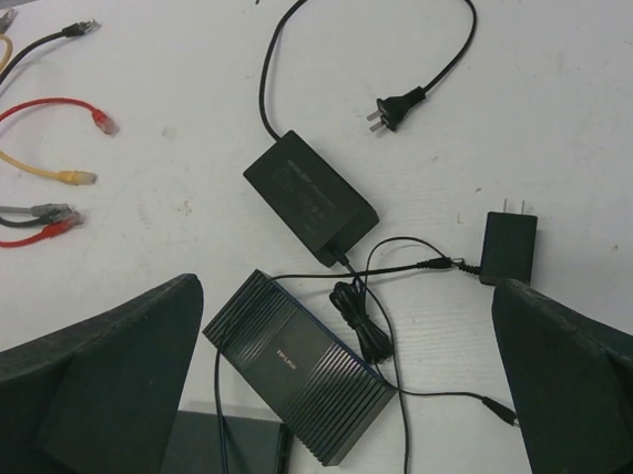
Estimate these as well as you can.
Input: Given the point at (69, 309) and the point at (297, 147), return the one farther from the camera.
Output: The point at (69, 309) sits farther back.
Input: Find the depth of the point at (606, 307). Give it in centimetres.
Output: The camera is 31.0 cm from the point at (606, 307).
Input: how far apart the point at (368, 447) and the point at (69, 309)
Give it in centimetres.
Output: About 31.1 cm apart.
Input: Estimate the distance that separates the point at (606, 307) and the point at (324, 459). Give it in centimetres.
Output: Just about 21.4 cm.
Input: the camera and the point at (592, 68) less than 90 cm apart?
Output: Yes.
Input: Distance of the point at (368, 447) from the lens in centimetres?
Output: 33.4 cm or so.
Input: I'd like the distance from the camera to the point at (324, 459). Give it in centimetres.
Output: Somewhere near 31.6 cm.
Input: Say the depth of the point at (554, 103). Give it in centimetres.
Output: Somewhere near 37.4 cm.
